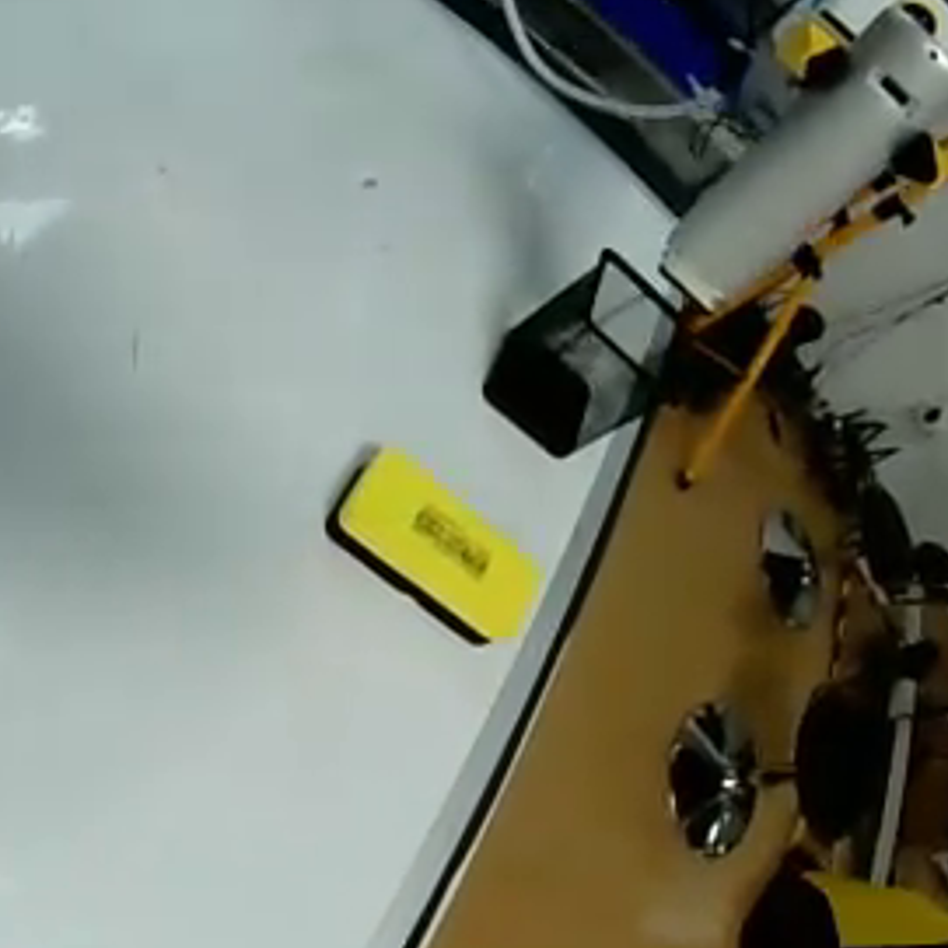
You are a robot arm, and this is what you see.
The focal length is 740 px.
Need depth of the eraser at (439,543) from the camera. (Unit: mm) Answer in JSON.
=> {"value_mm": 363}
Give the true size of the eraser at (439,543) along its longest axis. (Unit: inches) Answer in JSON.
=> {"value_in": 4.5}
